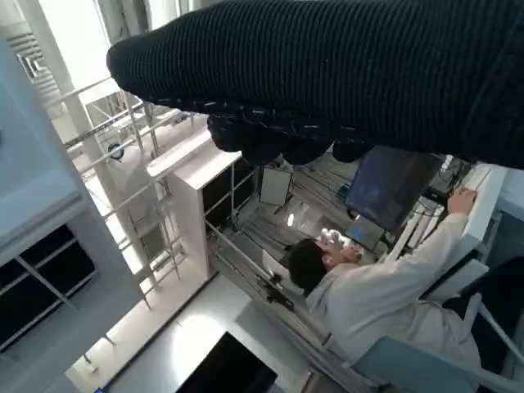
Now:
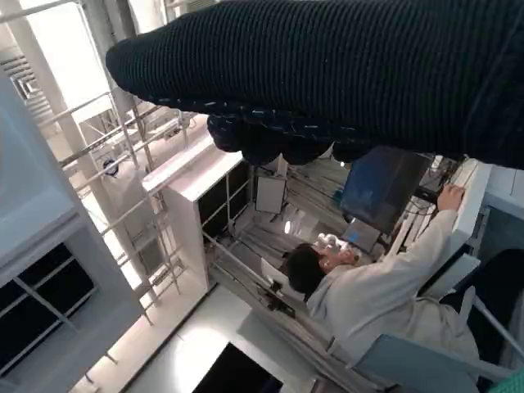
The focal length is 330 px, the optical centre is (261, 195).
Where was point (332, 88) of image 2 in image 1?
on the gripper
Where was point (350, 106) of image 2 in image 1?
on the gripper
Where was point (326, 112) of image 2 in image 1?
on the gripper
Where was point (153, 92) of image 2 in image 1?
on the gripper
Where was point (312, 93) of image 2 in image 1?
on the gripper
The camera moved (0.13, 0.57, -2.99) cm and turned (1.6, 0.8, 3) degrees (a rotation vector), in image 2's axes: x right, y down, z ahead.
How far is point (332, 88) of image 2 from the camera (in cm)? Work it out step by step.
Same point in image 1: it moves with the camera, so can't triangulate
Depth: about 6.6 cm
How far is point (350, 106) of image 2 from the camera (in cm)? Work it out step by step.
Same point in image 1: it moves with the camera, so can't triangulate
Depth: about 6.6 cm
